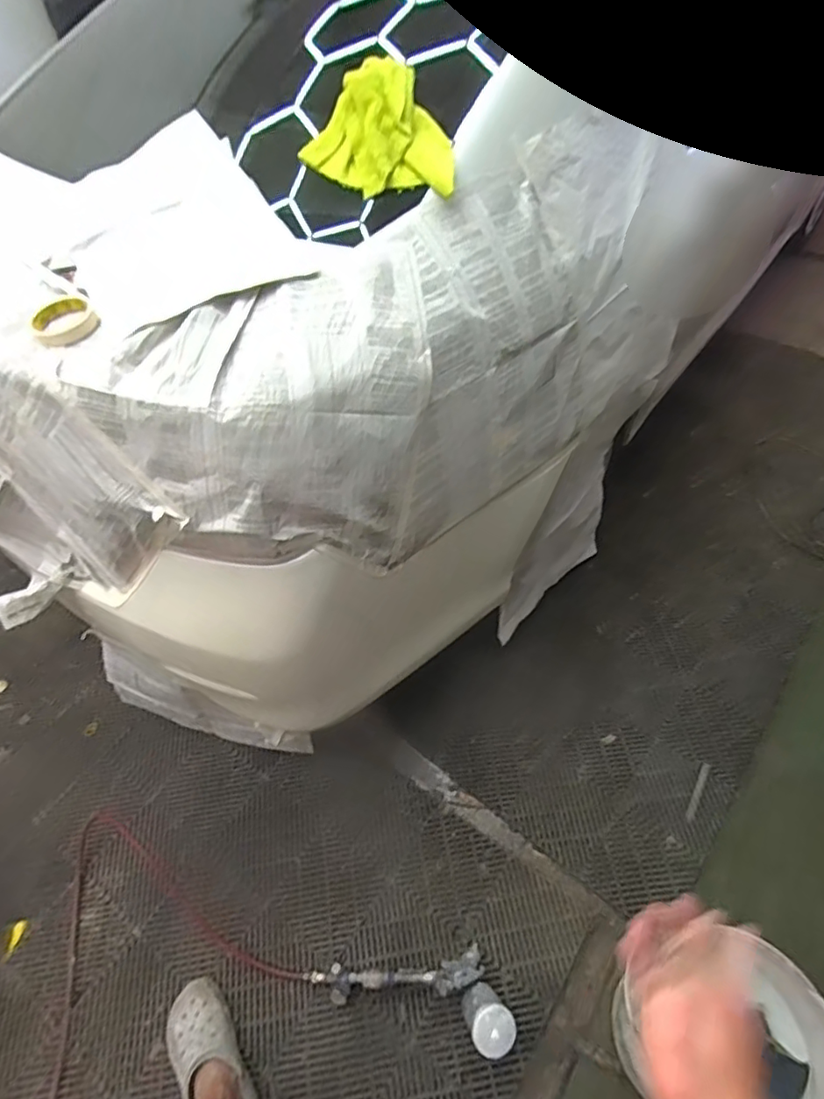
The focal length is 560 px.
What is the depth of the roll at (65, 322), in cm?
79.8
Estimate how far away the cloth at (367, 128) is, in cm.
86.5
